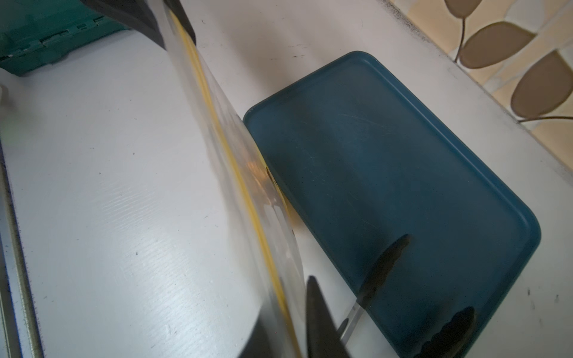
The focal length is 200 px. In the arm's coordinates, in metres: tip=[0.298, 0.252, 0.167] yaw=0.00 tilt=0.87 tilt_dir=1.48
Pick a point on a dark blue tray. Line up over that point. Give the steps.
Dark blue tray: at (377, 174)
Spot straight below the gripper: (277, 277)
Gap right in the image ~ 0.139 m
Gap up in the image ~ 0.127 m
Image right, in the arm's axes = (cos(yaw), sin(yaw)) = (cos(0.00), sin(0.00)) = (1.000, 0.000)
Image up, in the arm's axes = (-sin(yaw), cos(yaw)) = (0.000, 1.000)
Move = gap right * image right + gap up * image up = 0.139 * (1.000, 0.000) + 0.127 * (0.000, 1.000) = (0.139, 0.127) m
Goal = tip + move = (0.298, 0.252) + (0.139, 0.127) = (0.437, 0.379) m
Distance to move = sqrt(0.139**2 + 0.127**2) = 0.188 m
Lined up before the move (within 0.02 m)? 0.188 >= 0.02, so no
